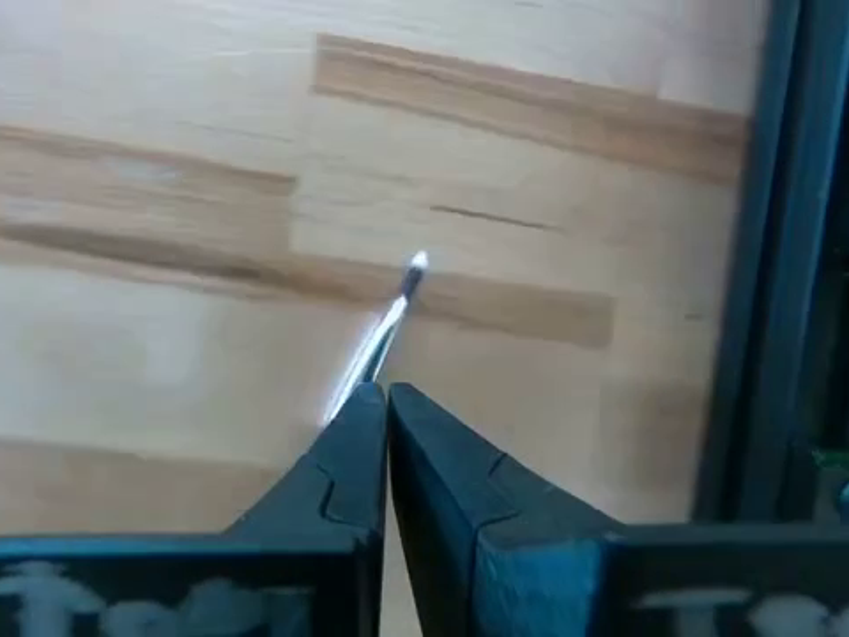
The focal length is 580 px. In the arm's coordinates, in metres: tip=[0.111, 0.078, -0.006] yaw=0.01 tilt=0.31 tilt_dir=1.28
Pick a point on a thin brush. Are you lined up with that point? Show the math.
Thin brush: at (386, 328)
Where the gripper would land: (384, 396)
Offset right in the picture ~ 0.001 m
Offset up in the picture ~ 0.014 m
Picture right, in the arm's axes = (cos(yaw), sin(yaw)) = (cos(0.01), sin(0.01)) = (1.000, 0.010)
Picture up, in the arm's axes = (-sin(yaw), cos(yaw)) = (-0.010, 1.000)
Move = offset right * picture right + offset up * picture up = 0.001 * (1.000, 0.010) + 0.014 * (-0.010, 1.000) = (0.001, 0.014) m
Target = tip + move = (0.111, 0.078) + (0.001, 0.014) = (0.112, 0.092) m
Distance to move = sqrt(0.001**2 + 0.014**2) = 0.014 m
Lined up (within 0.02 m)? 0.014 < 0.02, so yes
